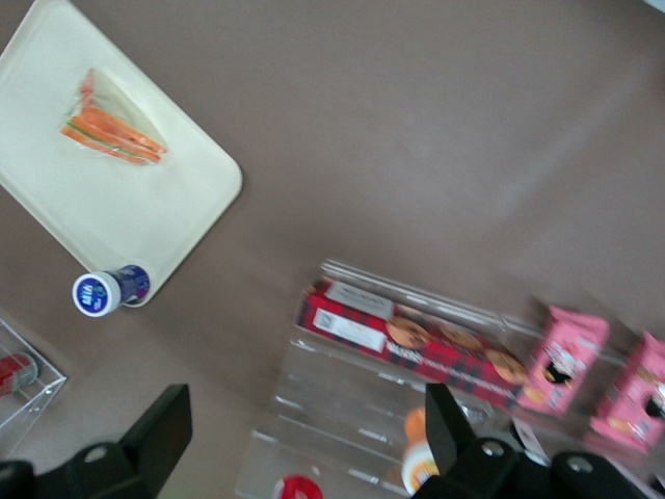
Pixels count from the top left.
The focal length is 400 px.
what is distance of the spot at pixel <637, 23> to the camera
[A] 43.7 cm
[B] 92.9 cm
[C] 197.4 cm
[A]
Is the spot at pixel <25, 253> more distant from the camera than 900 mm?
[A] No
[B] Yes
[A]
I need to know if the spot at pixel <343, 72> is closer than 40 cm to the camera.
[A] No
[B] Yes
[A]
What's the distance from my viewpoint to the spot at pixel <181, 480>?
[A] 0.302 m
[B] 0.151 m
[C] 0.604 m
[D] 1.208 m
[C]
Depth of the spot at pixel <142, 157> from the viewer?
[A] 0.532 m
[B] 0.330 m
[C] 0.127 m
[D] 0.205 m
[A]
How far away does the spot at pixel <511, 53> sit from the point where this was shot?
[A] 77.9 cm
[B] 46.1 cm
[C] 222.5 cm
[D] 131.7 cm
[B]
